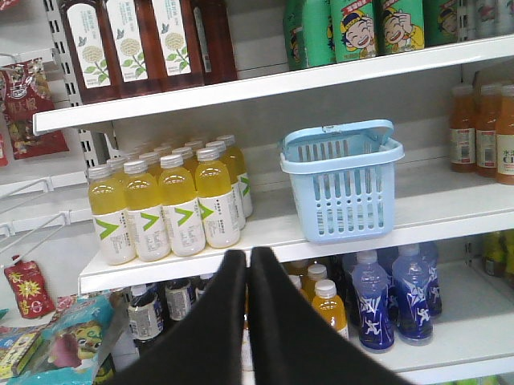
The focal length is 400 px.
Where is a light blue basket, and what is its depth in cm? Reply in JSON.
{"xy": [345, 196], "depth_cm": 65.0}
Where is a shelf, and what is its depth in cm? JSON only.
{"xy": [269, 215], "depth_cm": 86.6}
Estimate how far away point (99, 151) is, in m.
1.037
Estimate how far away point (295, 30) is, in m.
0.800
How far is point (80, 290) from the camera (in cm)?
71.9
